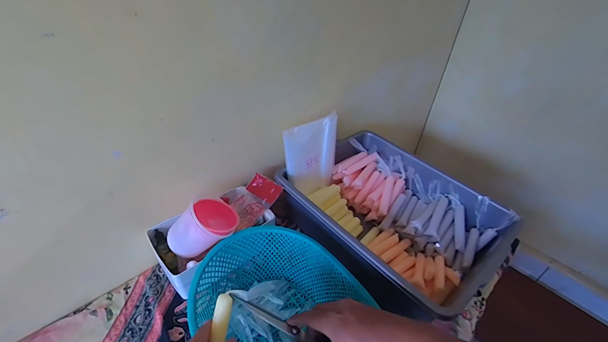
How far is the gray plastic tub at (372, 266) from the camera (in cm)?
58.8
